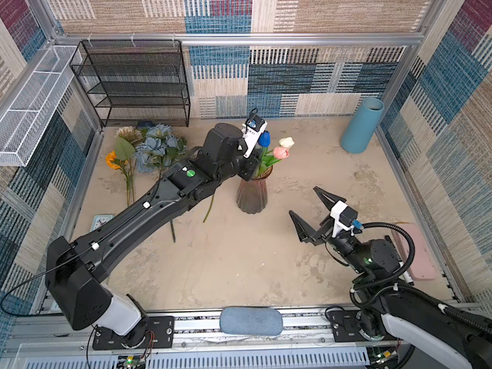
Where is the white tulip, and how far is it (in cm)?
(286, 142), 83.9 cm
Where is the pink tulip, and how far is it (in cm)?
(279, 153), 74.9 cm
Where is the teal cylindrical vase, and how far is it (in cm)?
(360, 134), 105.8 cm
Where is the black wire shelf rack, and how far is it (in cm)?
(123, 80), 112.3 cm
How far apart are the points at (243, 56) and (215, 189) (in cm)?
65.2
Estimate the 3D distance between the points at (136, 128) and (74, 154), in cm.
24.2
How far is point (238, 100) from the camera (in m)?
1.21
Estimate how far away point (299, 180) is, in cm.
104.5
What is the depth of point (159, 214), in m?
0.48
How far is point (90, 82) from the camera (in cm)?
110.9
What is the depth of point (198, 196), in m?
0.52
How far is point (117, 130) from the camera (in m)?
1.12
